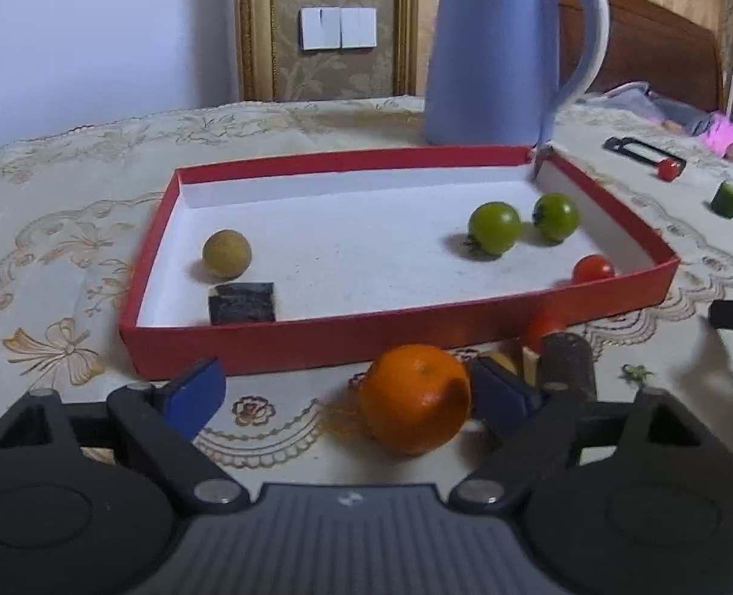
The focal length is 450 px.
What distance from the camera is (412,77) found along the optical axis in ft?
3.058

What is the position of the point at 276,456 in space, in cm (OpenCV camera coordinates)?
(-3.5, 6.3, 16.6)

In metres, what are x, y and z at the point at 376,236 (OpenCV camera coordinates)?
(0.007, -0.040, 0.295)

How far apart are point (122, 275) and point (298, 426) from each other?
0.519 feet

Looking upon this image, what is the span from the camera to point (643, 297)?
0.762 feet

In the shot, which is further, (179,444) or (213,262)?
(213,262)

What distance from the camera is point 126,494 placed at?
57 mm

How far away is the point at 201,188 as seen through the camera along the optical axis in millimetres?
316

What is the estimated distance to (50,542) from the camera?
4.3 centimetres

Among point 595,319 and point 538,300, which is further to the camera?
point 595,319

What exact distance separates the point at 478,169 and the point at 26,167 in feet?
1.651

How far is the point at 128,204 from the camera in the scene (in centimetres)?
32.9

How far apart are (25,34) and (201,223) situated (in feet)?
2.459

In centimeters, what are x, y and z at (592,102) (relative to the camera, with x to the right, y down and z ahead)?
(64.5, -53.2, 106.5)

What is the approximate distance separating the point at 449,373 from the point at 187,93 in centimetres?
88.2

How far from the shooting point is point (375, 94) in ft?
3.024

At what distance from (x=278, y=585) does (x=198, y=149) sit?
18.14 inches

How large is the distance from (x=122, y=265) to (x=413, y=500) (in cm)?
26.0

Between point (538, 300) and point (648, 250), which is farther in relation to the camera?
point (648, 250)

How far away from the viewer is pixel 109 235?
28.7 centimetres

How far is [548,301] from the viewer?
207mm

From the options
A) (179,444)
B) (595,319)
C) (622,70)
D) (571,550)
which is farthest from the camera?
(622,70)

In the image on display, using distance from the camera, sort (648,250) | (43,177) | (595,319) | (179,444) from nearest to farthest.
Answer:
(179,444), (595,319), (648,250), (43,177)
